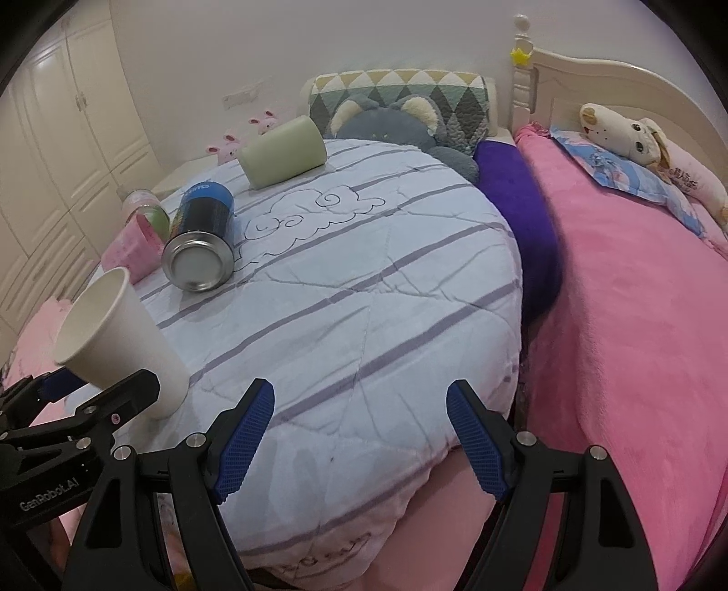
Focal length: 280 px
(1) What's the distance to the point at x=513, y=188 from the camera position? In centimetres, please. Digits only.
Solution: 52.3
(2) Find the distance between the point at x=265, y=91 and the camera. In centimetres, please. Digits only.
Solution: 97.7
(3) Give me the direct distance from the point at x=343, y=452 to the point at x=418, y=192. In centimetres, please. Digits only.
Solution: 24.6
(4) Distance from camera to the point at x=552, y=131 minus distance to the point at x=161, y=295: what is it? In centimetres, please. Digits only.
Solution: 48.1
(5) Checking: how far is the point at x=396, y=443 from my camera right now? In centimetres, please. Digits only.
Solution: 13.0
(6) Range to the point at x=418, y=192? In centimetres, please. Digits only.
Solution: 26.5
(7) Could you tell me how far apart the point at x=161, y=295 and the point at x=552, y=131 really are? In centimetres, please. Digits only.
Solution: 124.2
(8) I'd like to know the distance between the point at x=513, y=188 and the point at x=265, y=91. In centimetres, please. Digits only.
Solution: 119.7
